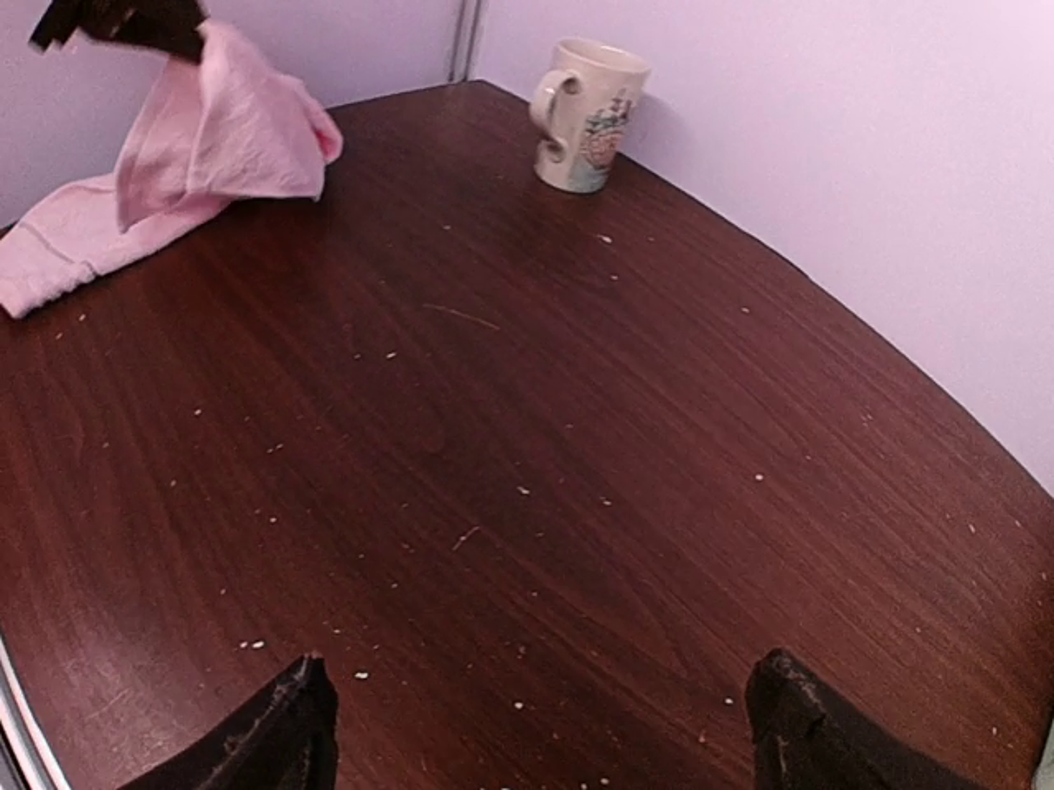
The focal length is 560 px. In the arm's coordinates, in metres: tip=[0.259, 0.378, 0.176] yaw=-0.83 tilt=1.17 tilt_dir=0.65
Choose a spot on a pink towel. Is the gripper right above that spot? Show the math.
Pink towel: at (228, 130)
Where the gripper would land: (474, 759)
Gap right in the image ~ -0.197 m
Gap up in the image ~ 0.309 m
Image right, in the arm's axes = (cos(yaw), sin(yaw)) = (cos(-0.83), sin(-0.83)) = (0.675, -0.738)
Image up, in the arm's axes = (-sin(yaw), cos(yaw)) = (0.738, 0.675)
Move = gap right * image right + gap up * image up = -0.197 * (0.675, -0.738) + 0.309 * (0.738, 0.675) = (0.095, 0.354) m
Target = tip + move = (0.259, 0.378) + (0.095, 0.354) = (0.354, 0.732) m
Length of the move = sqrt(0.095**2 + 0.354**2) = 0.367 m
Lined up (within 0.02 m)? 0.367 >= 0.02, so no
